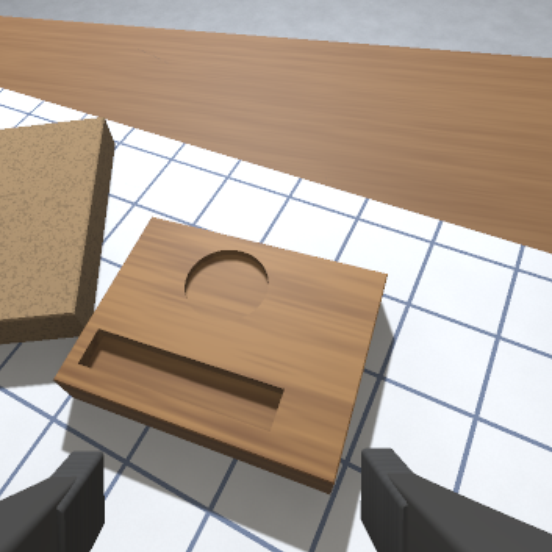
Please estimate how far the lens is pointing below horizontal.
56 deg.
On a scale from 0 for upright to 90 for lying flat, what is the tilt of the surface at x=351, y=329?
90 deg.
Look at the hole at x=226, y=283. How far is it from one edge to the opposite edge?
3.4cm.
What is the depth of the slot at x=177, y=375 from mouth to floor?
0.6cm.
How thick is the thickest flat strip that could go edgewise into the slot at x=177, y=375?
1.5cm.
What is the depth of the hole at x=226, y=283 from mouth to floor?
0.3cm.
